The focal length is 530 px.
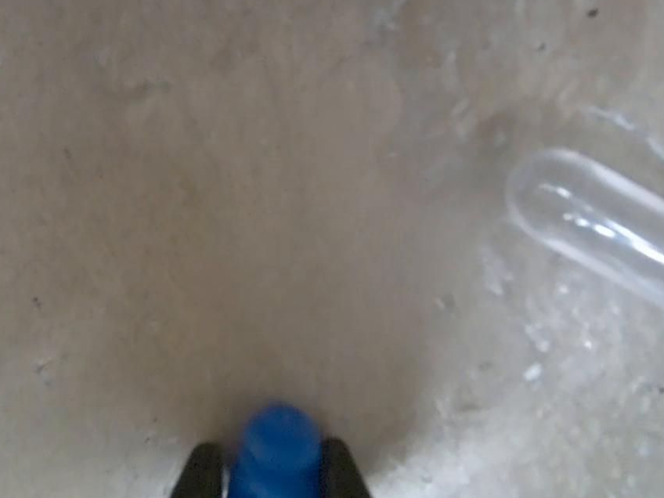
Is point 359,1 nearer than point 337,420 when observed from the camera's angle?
Yes

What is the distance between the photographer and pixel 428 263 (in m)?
0.09

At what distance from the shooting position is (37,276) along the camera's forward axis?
8.8cm

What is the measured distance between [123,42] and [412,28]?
4.6 cm

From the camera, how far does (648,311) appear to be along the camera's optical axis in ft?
0.33

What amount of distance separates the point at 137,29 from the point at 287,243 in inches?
1.62

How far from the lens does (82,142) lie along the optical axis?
0.08 m

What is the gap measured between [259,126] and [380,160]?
2.1 centimetres

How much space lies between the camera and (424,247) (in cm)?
9.3

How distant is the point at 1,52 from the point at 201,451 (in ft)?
0.23

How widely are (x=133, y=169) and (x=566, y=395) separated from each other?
8.4 centimetres

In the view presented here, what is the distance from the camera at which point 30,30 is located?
0.250 ft

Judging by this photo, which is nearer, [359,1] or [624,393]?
[359,1]

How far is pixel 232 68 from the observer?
8.1cm

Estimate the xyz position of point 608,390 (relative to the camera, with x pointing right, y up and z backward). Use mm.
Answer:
(47, -22, -104)

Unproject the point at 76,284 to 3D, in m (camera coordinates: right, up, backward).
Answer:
(-0.045, -0.006, -0.089)

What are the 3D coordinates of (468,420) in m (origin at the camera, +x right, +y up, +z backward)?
(0.023, -0.028, -0.103)

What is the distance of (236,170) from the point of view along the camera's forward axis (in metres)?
0.09

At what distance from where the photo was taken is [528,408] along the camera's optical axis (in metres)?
0.10

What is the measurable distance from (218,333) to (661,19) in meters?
0.09
